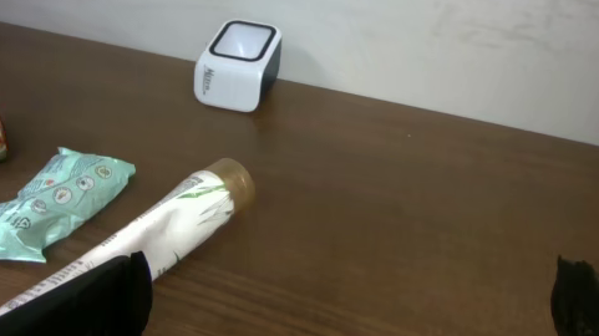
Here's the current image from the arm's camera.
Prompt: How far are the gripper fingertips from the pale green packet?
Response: 24.5 centimetres.

